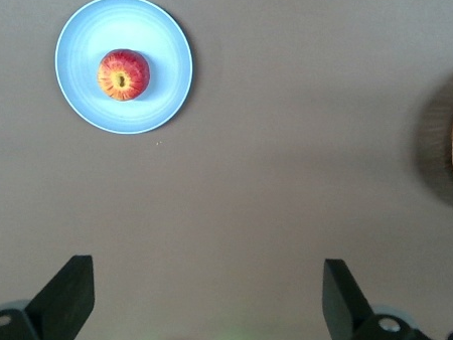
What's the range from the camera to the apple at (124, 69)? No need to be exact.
52 centimeters.
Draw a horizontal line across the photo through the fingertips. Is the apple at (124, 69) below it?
No.
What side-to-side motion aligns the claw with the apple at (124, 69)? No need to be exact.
14 centimeters left.
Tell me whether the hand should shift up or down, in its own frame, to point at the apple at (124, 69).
Up.
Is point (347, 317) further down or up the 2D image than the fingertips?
Down.
